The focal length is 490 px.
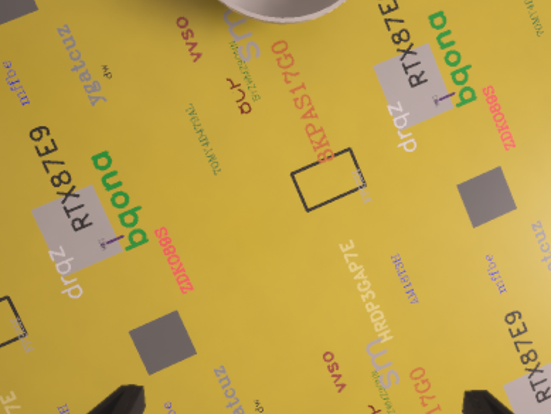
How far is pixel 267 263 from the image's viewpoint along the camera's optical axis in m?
0.406

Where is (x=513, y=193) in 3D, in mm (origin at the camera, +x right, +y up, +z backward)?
(205, 12, -416)

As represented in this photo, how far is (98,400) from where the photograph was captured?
0.403 m

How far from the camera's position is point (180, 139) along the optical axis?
0.399 metres

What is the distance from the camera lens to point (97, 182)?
39.7 cm

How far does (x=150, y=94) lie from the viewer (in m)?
0.397

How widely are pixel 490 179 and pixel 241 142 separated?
21.4cm

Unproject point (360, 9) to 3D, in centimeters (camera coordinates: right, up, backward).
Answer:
(7.0, 16.2, -40.3)

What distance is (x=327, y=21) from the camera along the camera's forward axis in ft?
1.320

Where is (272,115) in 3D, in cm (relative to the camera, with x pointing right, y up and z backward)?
(-0.2, 7.4, -40.2)

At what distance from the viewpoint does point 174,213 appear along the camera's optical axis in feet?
1.316

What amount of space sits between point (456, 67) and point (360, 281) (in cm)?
19.7

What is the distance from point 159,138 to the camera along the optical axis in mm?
398

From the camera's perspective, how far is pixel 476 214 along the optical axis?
415mm
